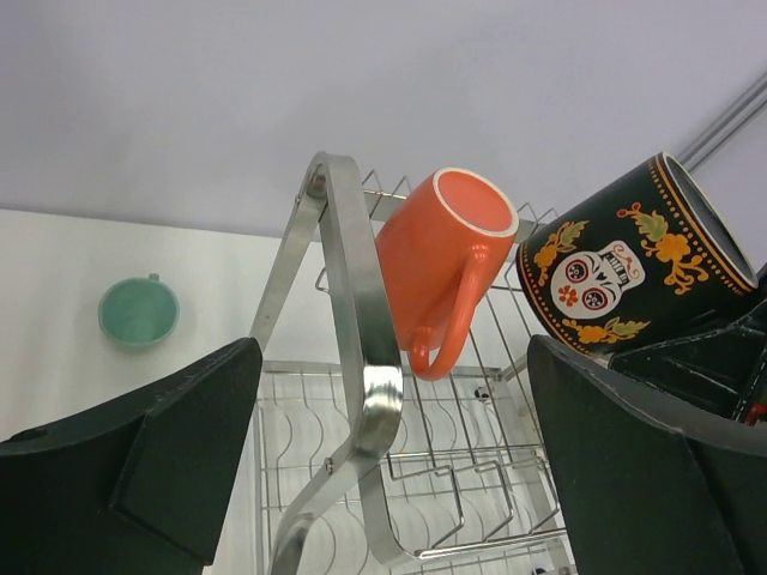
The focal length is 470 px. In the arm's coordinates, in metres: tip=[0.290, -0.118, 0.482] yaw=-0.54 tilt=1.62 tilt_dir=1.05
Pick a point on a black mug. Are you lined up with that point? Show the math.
Black mug: pixel (623, 270)
Going straight down, the gripper lands: below the image
Gap right in the image ≈ 0.154 m
Gap up in the image ≈ 0.110 m
Image right, in the arm's axes = (cos(yaw), sin(yaw)) = (cos(-0.54), sin(-0.54)) = (0.858, -0.514)
Image up, in the arm's axes = (-sin(yaw), cos(yaw)) = (0.514, 0.858)
Move = gap right · image right + gap up · image up = 0.154 · (0.858, -0.514) + 0.110 · (0.514, 0.858) = (0.189, 0.015) m
New position = tip + move = (0.290, -0.118) + (0.189, 0.015) = (0.479, -0.103) m
Distance to move = √(0.189² + 0.015²) = 0.190 m
Lined up (within 0.02 m)? 0.190 ≥ 0.02, so no
